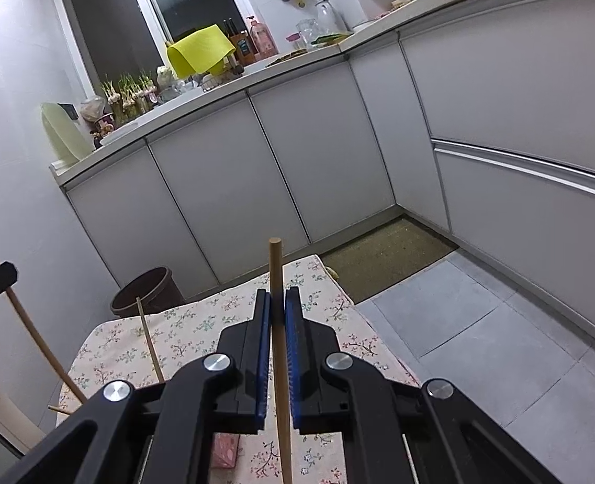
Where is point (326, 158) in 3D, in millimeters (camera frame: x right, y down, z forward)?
(111, -309, 1178)

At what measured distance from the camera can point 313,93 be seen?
1077 millimetres

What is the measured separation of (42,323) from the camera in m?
0.65

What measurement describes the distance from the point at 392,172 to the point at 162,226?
90.7cm

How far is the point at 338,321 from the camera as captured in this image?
1.670 feet

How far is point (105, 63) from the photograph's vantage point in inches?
54.40

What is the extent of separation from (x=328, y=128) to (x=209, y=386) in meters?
1.17

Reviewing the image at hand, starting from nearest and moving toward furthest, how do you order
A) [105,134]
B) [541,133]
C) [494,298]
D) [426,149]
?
[541,133] → [494,298] → [426,149] → [105,134]

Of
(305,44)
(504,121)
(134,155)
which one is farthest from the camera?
(305,44)

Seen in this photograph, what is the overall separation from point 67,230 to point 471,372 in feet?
4.30

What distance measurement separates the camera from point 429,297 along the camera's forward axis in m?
0.90

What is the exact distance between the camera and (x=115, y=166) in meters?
1.01

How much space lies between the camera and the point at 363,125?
45.63 inches

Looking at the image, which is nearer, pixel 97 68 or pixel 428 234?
pixel 428 234

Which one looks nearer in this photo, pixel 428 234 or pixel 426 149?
pixel 426 149

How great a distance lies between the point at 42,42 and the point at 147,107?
72.4 centimetres

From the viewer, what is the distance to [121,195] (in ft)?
3.46

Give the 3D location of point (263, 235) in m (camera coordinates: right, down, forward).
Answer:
(-0.130, -0.023, 1.235)

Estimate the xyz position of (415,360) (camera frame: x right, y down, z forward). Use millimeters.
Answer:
(296, 297, 734)

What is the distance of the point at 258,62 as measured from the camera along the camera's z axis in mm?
1464

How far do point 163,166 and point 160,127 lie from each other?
0.14 metres

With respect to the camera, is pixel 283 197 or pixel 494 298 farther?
pixel 283 197

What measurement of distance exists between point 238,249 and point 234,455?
939 millimetres
